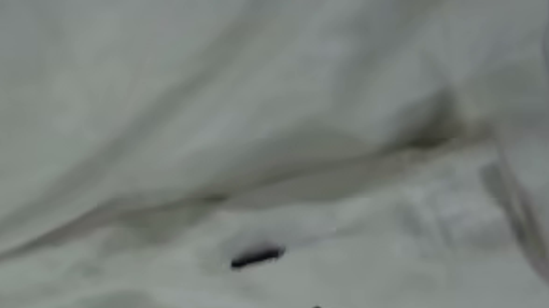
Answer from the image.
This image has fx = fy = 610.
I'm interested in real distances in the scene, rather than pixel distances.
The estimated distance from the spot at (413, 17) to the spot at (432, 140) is 39 mm.
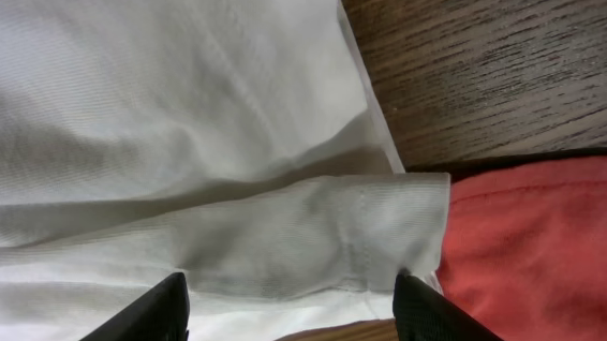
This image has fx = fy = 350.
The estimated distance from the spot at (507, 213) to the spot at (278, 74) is 91 mm.
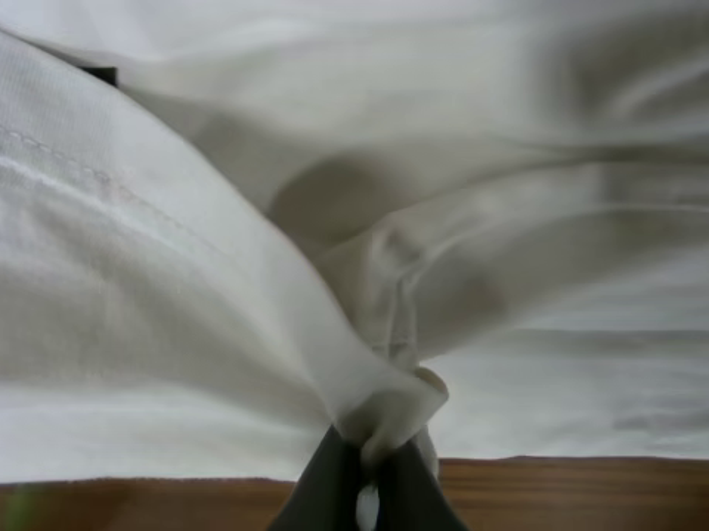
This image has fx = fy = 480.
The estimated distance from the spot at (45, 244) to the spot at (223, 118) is 50 mm.
